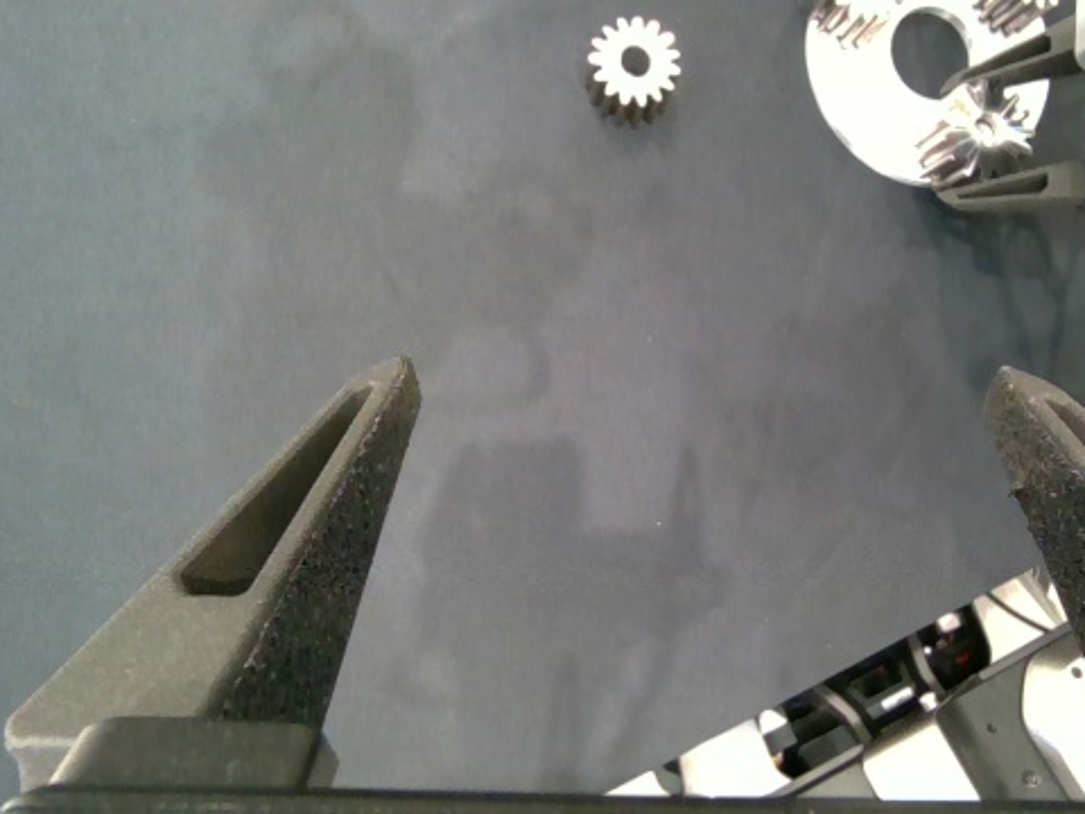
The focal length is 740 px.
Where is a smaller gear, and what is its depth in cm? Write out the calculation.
Position in the image: (634, 55)
Opposite edges: (591, 71), (679, 71)
Size in the image = 679 - 591 = 88 px
Physical size: about 4.1 cm
Distance from the camera = focal length * physical size / size in the image = 740 * 4.1 / 88 = 34.5 cm
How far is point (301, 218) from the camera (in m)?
0.336
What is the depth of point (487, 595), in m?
0.347
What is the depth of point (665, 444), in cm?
36.4
